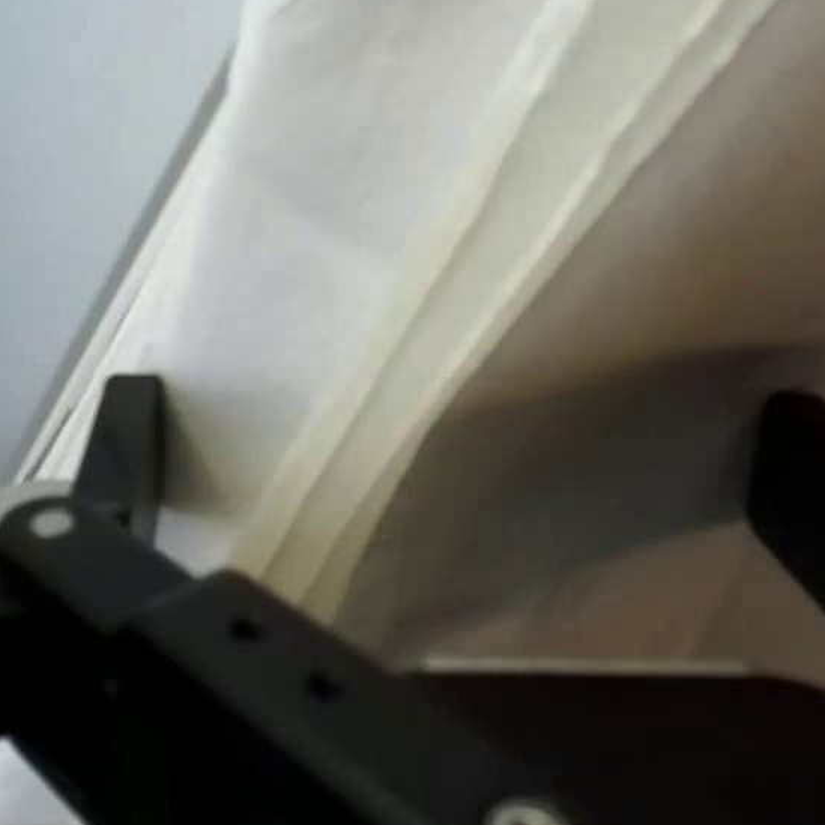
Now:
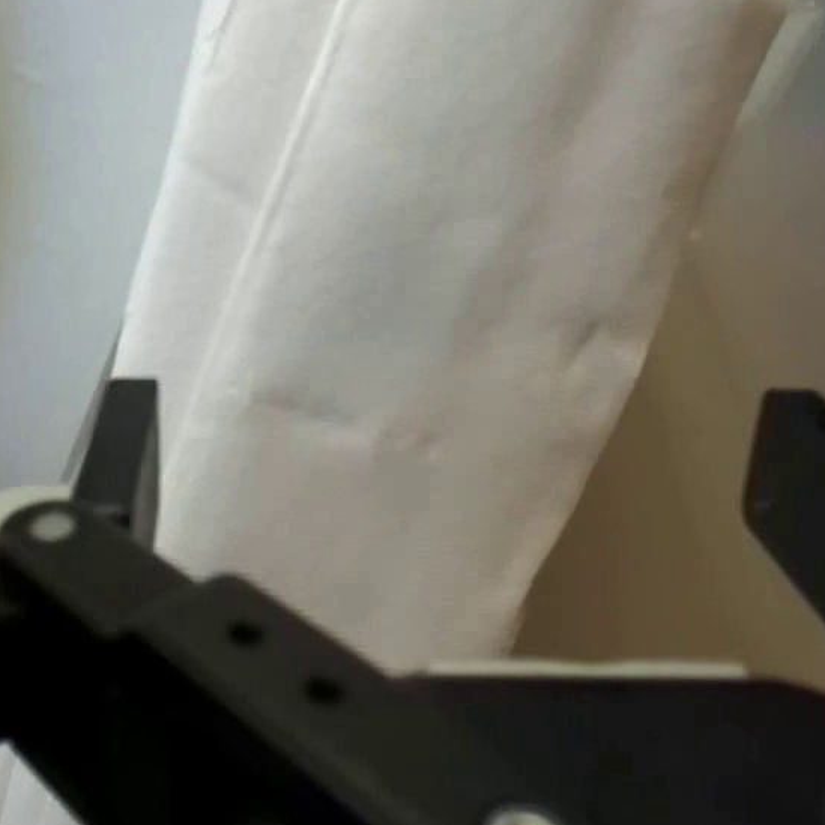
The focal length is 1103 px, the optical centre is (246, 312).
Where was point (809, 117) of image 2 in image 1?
out of view
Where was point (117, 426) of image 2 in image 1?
on the gripper
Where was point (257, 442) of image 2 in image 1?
hidden
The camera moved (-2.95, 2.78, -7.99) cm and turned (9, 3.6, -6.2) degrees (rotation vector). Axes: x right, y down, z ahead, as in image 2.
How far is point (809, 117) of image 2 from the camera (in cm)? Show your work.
In image 1: out of view, so can't triangulate
Estimated depth: about 37.2 cm
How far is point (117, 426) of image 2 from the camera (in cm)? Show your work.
In image 1: it moves with the camera, so can't triangulate
Estimated depth: about 14.2 cm
